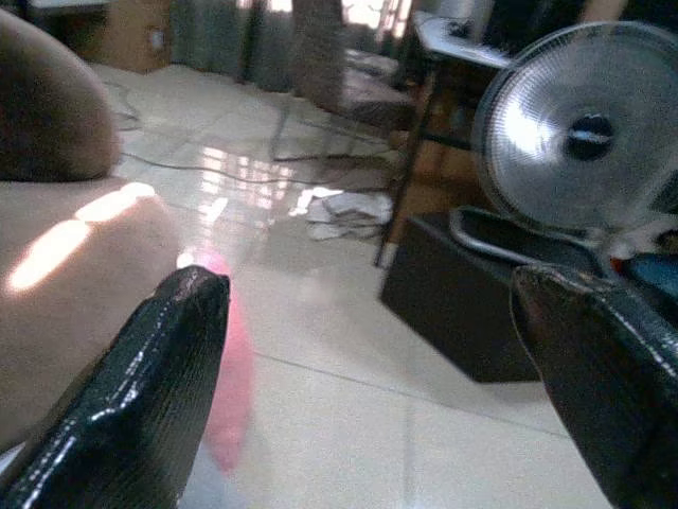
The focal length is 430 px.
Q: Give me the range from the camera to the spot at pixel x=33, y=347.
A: 52.3 centimetres
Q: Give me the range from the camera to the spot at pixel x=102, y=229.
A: 71.5 centimetres
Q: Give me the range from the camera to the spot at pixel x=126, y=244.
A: 71.2 centimetres
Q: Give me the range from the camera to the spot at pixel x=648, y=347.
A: 6.2 centimetres
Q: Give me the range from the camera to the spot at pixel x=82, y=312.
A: 58.4 centimetres
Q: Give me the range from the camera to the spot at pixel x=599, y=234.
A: 120.2 centimetres
